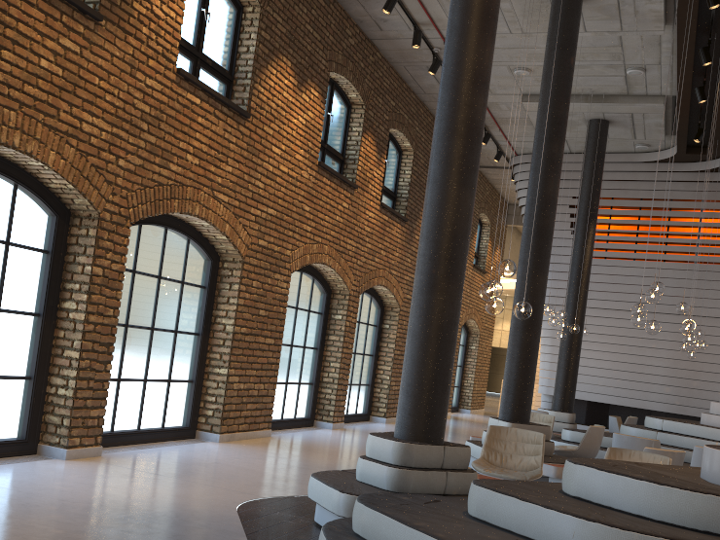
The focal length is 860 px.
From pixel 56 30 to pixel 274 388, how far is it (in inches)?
232

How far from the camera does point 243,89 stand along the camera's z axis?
10130 mm

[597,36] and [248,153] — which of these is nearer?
[248,153]

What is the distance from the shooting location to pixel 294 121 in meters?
11.3

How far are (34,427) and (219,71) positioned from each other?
4.58 m

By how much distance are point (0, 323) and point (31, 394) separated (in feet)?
2.48

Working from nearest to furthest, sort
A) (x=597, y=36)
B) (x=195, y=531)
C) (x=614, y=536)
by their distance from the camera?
(x=614, y=536) → (x=195, y=531) → (x=597, y=36)

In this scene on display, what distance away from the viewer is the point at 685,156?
57.3 feet

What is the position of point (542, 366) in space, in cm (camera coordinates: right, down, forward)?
(404, 215, 1924)

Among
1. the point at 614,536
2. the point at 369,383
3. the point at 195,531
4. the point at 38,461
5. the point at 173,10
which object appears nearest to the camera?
the point at 614,536

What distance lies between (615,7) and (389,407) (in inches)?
329

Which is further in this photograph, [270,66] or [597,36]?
[597,36]

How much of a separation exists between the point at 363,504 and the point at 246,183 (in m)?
6.43

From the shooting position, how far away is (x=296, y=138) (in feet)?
37.6

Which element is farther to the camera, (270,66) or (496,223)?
(496,223)

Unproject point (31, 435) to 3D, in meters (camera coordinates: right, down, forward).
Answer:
(-2.94, 1.48, 7.44)

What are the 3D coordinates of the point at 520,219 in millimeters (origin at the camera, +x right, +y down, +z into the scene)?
(4643, -1452, 25478)

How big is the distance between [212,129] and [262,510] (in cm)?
452

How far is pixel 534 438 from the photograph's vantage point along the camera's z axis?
27.6 ft

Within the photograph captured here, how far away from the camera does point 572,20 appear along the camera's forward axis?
10.8 m

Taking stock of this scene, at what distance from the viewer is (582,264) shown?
15632 mm

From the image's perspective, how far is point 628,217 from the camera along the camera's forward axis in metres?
19.8

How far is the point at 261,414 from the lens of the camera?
11.1m
